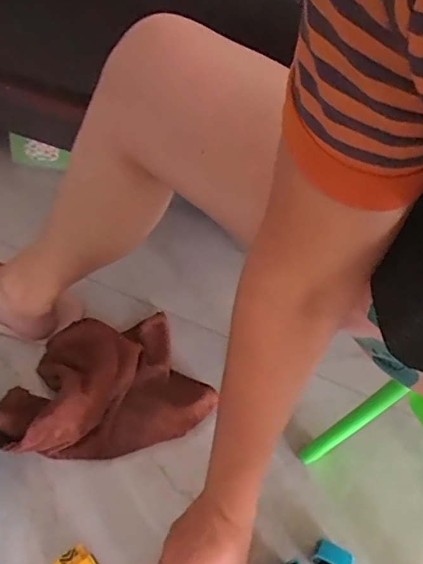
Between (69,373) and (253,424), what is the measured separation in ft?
0.951

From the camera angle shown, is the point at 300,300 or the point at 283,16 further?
the point at 283,16

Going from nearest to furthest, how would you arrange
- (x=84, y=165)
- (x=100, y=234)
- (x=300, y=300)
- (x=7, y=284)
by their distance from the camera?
(x=300, y=300), (x=84, y=165), (x=100, y=234), (x=7, y=284)

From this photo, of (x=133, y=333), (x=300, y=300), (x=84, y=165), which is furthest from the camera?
(x=133, y=333)

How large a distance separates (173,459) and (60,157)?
65.7cm

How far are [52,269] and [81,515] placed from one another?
268 mm

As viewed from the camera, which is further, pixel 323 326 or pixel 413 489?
pixel 413 489

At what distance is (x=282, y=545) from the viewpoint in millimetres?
508

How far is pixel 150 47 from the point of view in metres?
0.401

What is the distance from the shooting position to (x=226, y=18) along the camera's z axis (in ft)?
2.678

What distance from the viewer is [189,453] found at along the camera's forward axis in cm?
58.1

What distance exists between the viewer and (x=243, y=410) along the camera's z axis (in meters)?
0.366

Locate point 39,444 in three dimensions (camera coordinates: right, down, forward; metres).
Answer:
(-0.184, 0.173, 0.531)

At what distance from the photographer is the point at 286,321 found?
326 mm

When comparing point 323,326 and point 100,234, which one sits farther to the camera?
point 100,234

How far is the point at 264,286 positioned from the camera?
1.059 ft

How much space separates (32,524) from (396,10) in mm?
549

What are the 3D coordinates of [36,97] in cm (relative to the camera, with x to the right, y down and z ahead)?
(-29.4, -31.0, 83.2)

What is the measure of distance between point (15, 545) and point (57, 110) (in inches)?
27.43

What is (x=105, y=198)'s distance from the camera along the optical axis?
19.66 inches

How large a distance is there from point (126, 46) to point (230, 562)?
44.5cm

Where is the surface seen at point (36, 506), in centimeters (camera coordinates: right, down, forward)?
(-18.7, 23.9, 53.0)

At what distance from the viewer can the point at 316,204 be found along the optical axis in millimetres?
278
